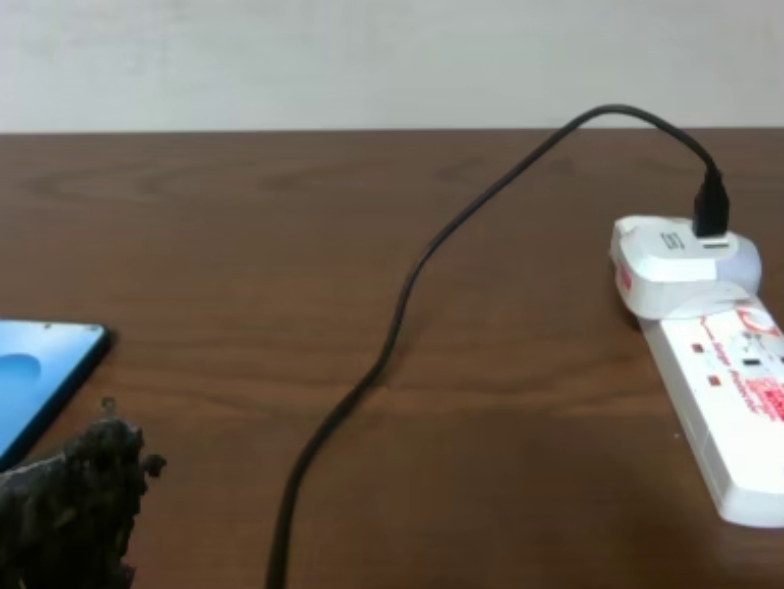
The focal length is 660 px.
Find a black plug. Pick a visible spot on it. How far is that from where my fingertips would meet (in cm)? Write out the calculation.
Where the fingertips would meet: pixel (444, 474), depth ≈ 9.5 cm
Black plug: pixel (711, 196), depth ≈ 33.1 cm
Forward = object depth - fingertip depth = 33.1 - 9.5 = 23.6 cm
Right of the fingertips ≈ 13.4 cm
Down from the fingertips ≈ -5.2 cm
Total distance = √(forward² + right² + down²) = √(23.6² + 13.4² + (-5.2)²) = 27.6 cm
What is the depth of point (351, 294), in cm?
40.0
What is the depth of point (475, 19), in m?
0.562
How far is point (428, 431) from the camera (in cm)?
30.9
